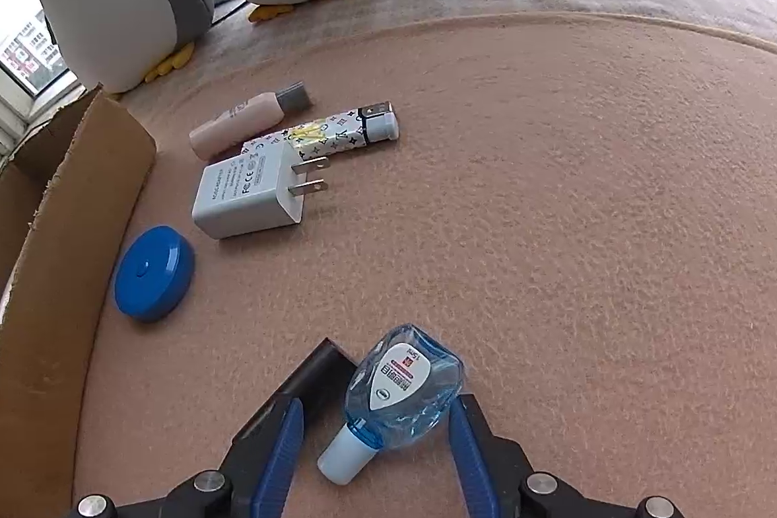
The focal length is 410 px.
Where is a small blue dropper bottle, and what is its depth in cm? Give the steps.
Location: (403, 387)
Edges: (349, 384), (420, 437)
Size in the image = sqrt((420 - 349)^2 + (437 - 384)^2) = 89 px
Actual size: about 2.7 cm
Distance = focal length * actual size / size in the image = 410 * 2.7 / 89 = 12.4 cm
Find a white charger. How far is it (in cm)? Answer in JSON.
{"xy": [257, 190], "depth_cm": 16.0}
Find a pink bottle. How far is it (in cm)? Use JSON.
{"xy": [249, 119], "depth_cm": 19.8}
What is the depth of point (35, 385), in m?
0.145
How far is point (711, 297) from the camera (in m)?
0.112
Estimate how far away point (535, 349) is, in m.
0.127
